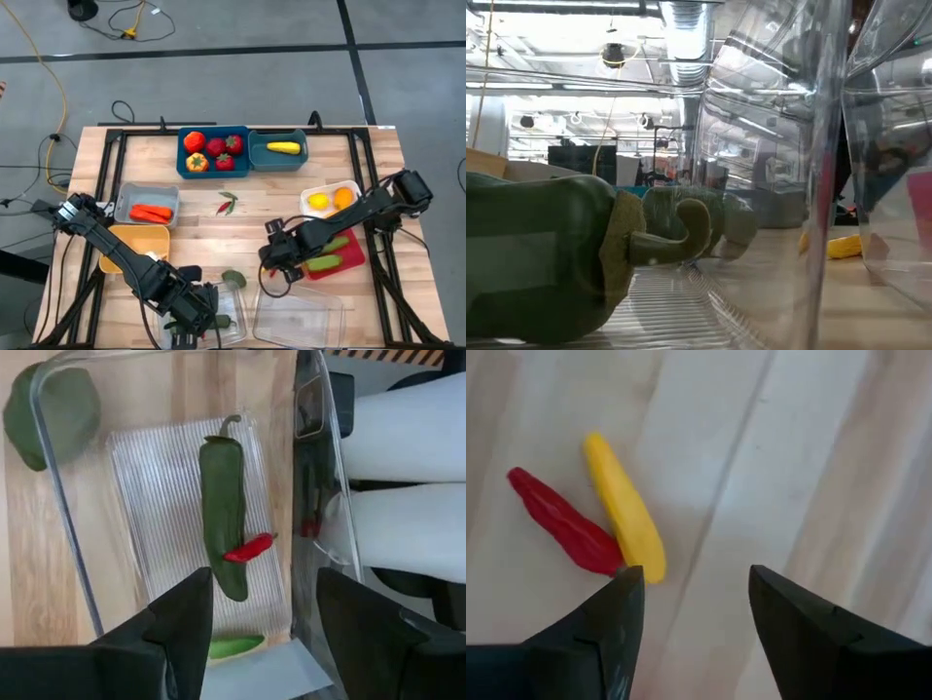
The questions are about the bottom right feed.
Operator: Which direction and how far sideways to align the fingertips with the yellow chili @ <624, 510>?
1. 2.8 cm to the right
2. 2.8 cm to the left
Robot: 2
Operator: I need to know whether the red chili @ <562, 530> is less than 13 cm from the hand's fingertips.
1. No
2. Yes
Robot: 2
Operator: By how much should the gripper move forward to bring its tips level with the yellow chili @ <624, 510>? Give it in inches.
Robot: 0.9 in.
